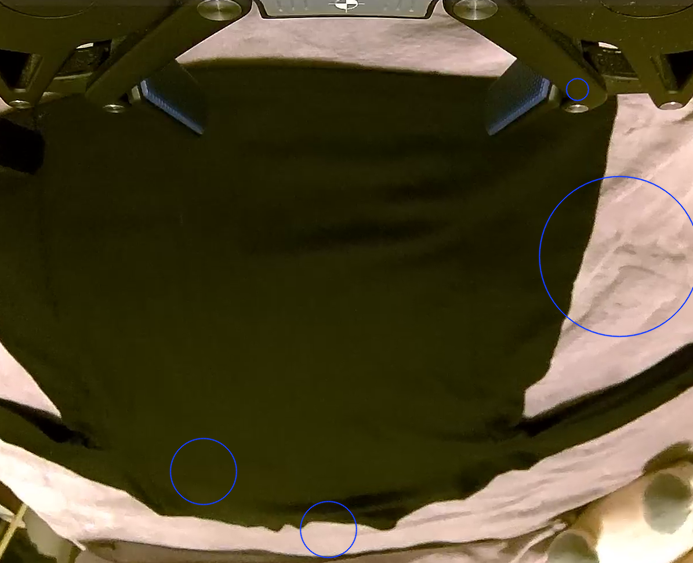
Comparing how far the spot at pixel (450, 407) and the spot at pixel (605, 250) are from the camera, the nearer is the spot at pixel (605, 250).
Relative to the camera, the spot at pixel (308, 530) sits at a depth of 21.9 inches.
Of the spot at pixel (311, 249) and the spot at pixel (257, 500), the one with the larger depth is the spot at pixel (257, 500).
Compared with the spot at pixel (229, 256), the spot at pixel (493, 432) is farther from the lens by 5.0 inches.
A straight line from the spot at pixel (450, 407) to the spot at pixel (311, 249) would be 7.4 inches long.
